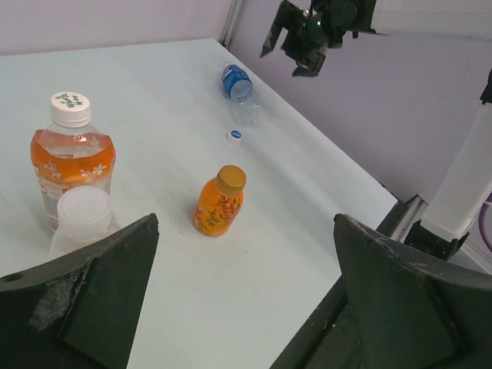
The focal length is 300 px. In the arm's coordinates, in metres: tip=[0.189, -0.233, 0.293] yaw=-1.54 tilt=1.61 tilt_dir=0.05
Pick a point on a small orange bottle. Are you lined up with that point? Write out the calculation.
Small orange bottle: pixel (221, 199)
Spot straight below the gripper: (160, 356)
Error right in the picture ≈ 0.037 m
Error up in the picture ≈ 0.179 m
Picture right, in the arm's axes = (cos(yaw), sin(yaw)) = (cos(-1.54), sin(-1.54)) = (0.031, -1.000)
Picture up, in the arm's axes = (-sin(yaw), cos(yaw)) = (1.000, 0.031)
Move = error right × picture right + error up × picture up = 0.037 × (0.031, -1.000) + 0.179 × (1.000, 0.031) = (0.180, -0.031) m
Goal = tip + move = (0.189, -0.233) + (0.180, -0.031) = (0.369, -0.264) m
Length of the move = √(0.180² + (-0.031)²) = 0.183 m
Lined up (within 0.02 m)? 0.183 ≥ 0.02, so no
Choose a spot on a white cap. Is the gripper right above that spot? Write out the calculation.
White cap: pixel (71, 107)
Spot straight below the gripper: (160, 356)
Error right in the picture ≈ -0.129 m
Error up in the picture ≈ 0.127 m
Picture right, in the arm's axes = (cos(yaw), sin(yaw)) = (cos(-1.54), sin(-1.54)) = (0.031, -1.000)
Picture up, in the arm's axes = (-sin(yaw), cos(yaw)) = (1.000, 0.031)
Move = error right × picture right + error up × picture up = -0.129 × (0.031, -1.000) + 0.127 × (1.000, 0.031) = (0.123, 0.133) m
Goal = tip + move = (0.189, -0.233) + (0.123, 0.133) = (0.312, -0.100) m
Length of the move = √(0.123² + 0.133²) = 0.181 m
Lined up (within 0.02 m)? 0.181 ≥ 0.02, so no
